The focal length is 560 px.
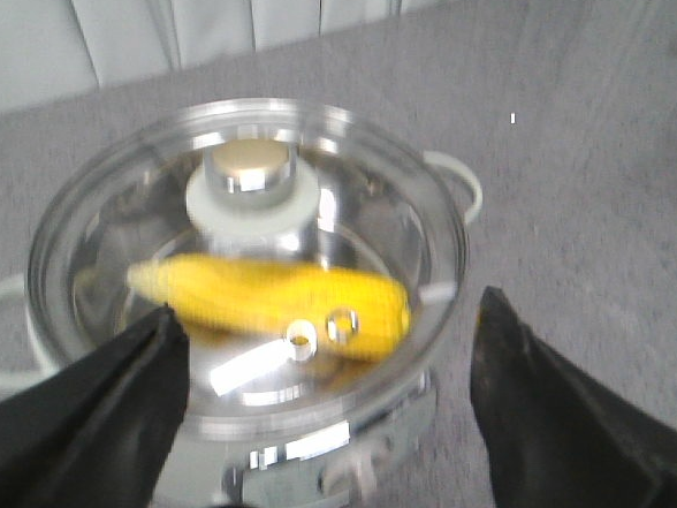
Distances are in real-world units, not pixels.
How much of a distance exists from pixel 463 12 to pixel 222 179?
631mm

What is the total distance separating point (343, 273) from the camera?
354 millimetres

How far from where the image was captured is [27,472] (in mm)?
66

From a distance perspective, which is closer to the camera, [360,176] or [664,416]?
[360,176]

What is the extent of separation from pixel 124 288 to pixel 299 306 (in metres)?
0.116

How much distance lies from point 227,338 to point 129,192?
0.363ft

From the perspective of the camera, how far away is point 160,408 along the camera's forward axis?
100 mm

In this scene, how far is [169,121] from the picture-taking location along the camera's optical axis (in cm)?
37.9

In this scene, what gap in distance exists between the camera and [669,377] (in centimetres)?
42.1

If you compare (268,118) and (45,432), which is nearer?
(45,432)

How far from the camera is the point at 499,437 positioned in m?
0.100

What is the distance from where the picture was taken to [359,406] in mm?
261

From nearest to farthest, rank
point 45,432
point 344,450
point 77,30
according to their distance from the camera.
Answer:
1. point 45,432
2. point 344,450
3. point 77,30

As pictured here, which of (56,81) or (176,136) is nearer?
(176,136)

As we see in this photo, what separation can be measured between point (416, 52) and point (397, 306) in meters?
0.470

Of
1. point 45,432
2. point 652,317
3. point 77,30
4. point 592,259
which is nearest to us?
point 45,432

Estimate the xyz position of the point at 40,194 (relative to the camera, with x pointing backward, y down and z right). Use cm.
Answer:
(-51.9, -5.5, -27.1)

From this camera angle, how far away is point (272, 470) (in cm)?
26.5

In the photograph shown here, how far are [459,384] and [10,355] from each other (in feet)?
1.063

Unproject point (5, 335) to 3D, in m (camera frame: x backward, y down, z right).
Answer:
(-0.427, 0.060, -0.246)

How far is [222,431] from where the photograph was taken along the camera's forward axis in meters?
0.245

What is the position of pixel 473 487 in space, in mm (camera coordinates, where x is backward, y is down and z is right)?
(-366, 147, 85)

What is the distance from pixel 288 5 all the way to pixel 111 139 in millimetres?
271
